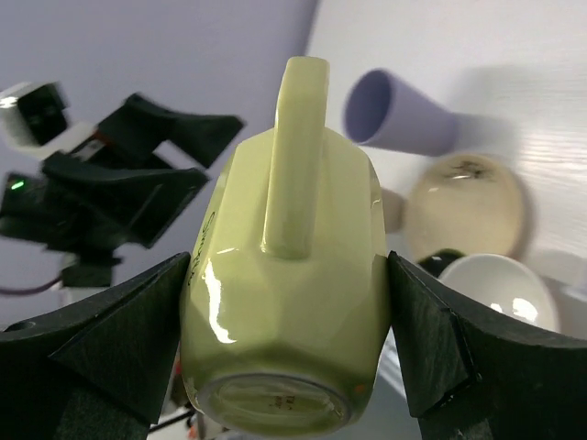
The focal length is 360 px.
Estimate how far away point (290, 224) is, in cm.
10.7
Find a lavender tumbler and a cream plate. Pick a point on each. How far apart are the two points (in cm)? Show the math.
Lavender tumbler: at (398, 119), depth ≈ 38.1 cm
Cream plate: at (465, 203), depth ≈ 42.7 cm
Difference in the image plane ≈ 12.7 cm
Depth difference = 42.7 - 38.1 = 4.6 cm
Total distance = sqrt(difference in the image plane^2 + depth difference^2) = sqrt(12.7^2 + 4.6^2) = 13.5 cm
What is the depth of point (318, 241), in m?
0.114
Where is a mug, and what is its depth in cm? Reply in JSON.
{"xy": [286, 304], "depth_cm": 10.0}
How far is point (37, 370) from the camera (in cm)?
6.3
